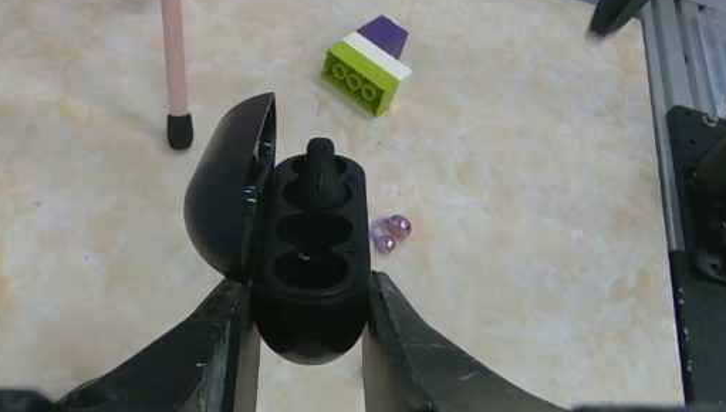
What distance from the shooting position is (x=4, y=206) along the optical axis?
388 mm

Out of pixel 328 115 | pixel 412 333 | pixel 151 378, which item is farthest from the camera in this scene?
pixel 328 115

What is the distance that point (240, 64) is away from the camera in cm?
52.2

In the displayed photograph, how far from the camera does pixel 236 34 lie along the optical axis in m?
0.544

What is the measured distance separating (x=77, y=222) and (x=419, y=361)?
0.366 metres

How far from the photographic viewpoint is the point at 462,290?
441 millimetres

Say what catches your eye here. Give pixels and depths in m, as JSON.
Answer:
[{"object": "black bud", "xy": [318, 156], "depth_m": 0.143}, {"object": "case", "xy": [310, 250], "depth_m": 0.130}]

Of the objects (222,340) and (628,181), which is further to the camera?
(628,181)

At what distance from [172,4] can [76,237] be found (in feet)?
0.552

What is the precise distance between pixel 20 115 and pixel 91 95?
0.178 ft

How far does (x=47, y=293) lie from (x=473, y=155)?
1.124 feet

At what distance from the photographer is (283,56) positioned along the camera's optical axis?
1.776 feet

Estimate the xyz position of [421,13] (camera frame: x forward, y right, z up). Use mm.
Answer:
(628, 57, 195)

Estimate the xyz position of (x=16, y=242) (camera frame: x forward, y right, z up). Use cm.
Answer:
(37.6, -22.4, -2.3)

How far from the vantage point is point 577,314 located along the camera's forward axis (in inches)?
17.87

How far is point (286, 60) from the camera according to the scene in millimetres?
539

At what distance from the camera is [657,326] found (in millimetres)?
465

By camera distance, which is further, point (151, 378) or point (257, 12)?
point (257, 12)
